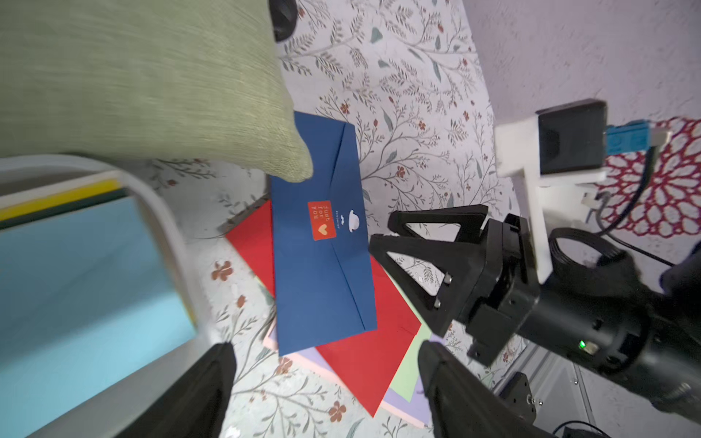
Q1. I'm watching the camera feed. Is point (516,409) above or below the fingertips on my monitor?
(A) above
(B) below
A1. (B) below

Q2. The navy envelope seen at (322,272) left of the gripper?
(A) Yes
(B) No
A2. (A) Yes

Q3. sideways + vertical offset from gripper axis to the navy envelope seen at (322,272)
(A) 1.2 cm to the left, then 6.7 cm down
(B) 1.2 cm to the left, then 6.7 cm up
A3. (A) 1.2 cm to the left, then 6.7 cm down

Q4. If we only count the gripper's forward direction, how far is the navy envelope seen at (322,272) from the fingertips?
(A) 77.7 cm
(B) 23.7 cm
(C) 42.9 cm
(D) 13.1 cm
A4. (D) 13.1 cm

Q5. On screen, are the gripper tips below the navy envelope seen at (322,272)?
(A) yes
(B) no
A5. (A) yes

